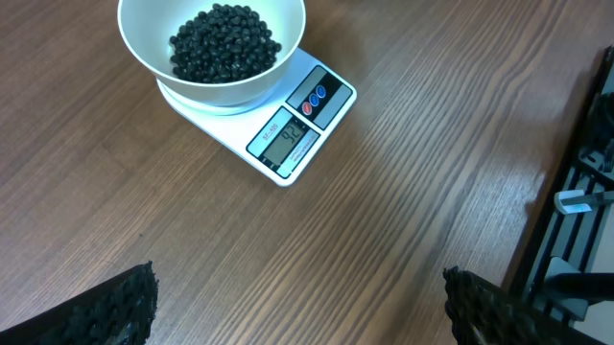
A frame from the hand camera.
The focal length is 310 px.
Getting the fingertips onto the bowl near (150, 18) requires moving 15.8 cm left, 7.6 cm up and 27.4 cm forward.
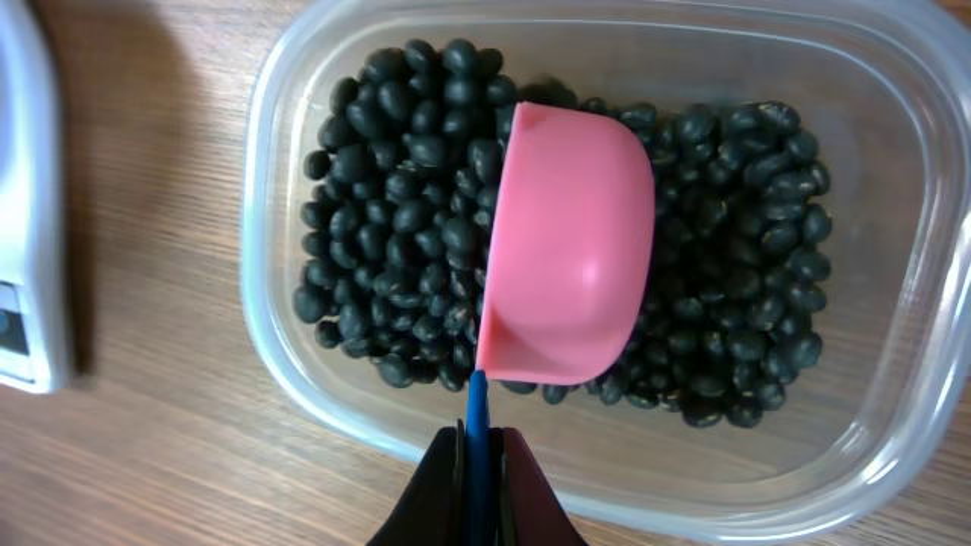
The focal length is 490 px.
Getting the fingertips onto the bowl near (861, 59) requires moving 11.4 cm right, 6.8 cm up and 8.8 cm forward.
